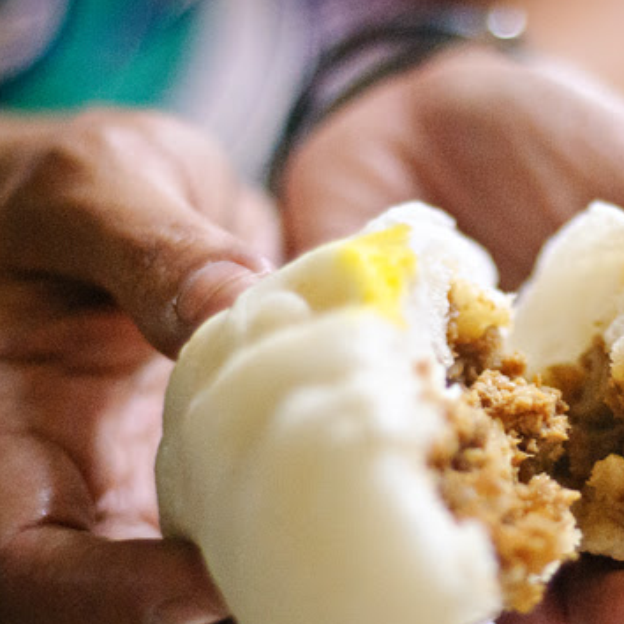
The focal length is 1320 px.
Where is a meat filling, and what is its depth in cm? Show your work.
Position in the image: (505, 452)
Edges: (466, 286), (536, 603)
Size in the image = √((536 - 466)² + (603 - 286)²) = 325 px
True size ≈ 5.5 cm
Distance = focal length × true size / size in the image = 1320 × 5.5 / 325 = 22.3 cm
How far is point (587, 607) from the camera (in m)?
0.246
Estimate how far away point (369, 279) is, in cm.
20.4
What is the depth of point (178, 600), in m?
0.217
